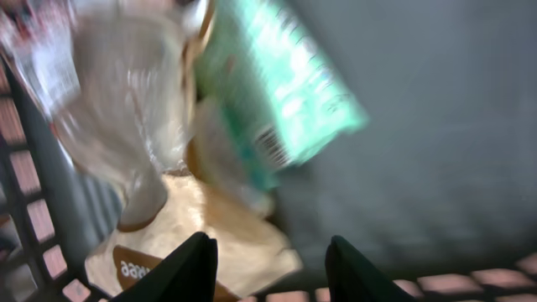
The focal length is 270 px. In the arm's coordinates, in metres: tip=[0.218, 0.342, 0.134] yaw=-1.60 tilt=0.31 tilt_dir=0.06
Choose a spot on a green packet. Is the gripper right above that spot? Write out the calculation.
Green packet: pixel (277, 75)
Spot straight below the gripper: (272, 181)
Gap right in the image ≈ 0.003 m
Gap up in the image ≈ 0.068 m
Image right, in the arm's axes = (cos(yaw), sin(yaw)) = (cos(-1.60), sin(-1.60)) = (-0.029, -1.000)
Image up, in the arm's axes = (-sin(yaw), cos(yaw)) = (1.000, -0.029)
Move = gap right · image right + gap up · image up = 0.003 · (-0.029, -1.000) + 0.068 · (1.000, -0.029) = (0.068, -0.005) m
Goal = tip + move = (0.218, 0.342) + (0.068, -0.005) = (0.286, 0.337) m
Length of the move = √(0.068² + (-0.005)²) = 0.068 m
Lined up (within 0.02 m)? 0.068 ≥ 0.02, so no
